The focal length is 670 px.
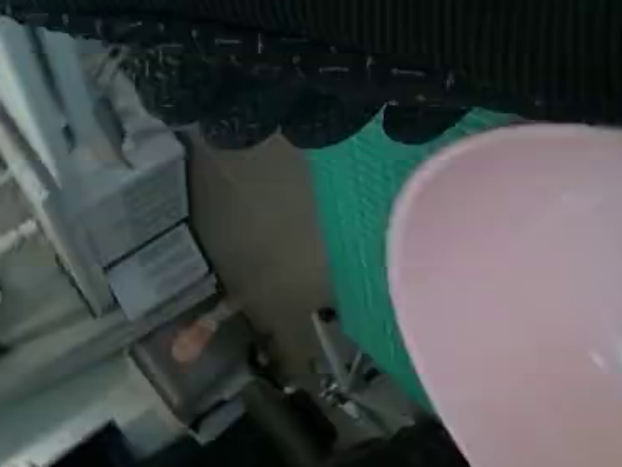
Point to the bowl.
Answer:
(609, 362)

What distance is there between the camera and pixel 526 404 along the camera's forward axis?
0.245 meters

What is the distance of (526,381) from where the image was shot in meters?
0.244

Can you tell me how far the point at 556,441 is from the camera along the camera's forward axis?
0.805ft

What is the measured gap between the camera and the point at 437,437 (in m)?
1.773

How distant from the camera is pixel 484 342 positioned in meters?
0.236
